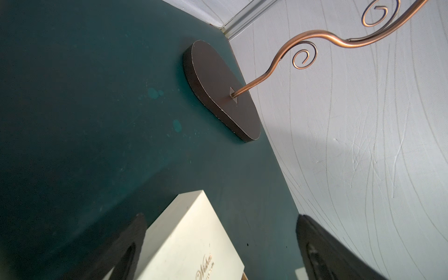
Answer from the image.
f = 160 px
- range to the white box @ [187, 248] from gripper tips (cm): 3
